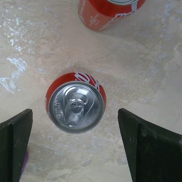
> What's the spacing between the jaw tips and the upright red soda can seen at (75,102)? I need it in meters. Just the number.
0.010
